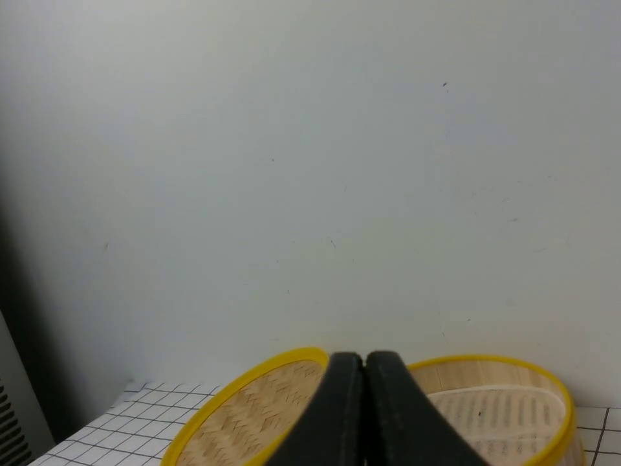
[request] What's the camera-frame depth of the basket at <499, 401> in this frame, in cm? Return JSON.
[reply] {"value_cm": 66.1}
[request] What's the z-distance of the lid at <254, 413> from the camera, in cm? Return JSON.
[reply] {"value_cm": 83.4}
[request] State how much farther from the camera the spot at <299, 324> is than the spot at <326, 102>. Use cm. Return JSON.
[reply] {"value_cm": 15.7}
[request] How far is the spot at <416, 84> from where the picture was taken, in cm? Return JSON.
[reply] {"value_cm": 64.1}
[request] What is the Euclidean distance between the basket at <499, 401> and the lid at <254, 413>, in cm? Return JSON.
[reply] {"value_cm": 34.9}
